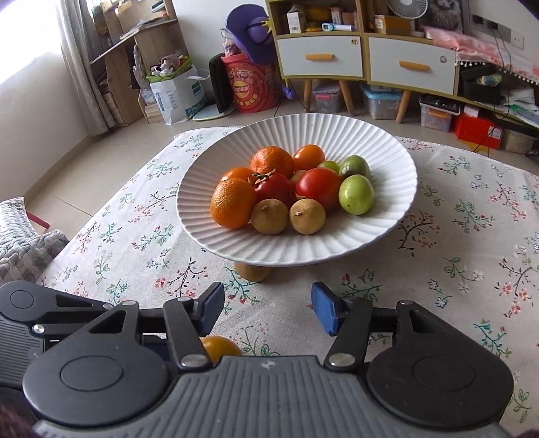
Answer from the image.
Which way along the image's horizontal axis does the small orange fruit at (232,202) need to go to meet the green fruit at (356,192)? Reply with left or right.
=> Right.
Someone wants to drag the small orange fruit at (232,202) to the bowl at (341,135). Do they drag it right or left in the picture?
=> Right.
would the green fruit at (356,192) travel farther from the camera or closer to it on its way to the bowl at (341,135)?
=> Farther.
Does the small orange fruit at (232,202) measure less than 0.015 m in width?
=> No.
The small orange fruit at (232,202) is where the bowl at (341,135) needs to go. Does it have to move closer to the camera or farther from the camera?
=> Closer.
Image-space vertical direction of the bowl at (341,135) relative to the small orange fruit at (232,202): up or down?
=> Up.
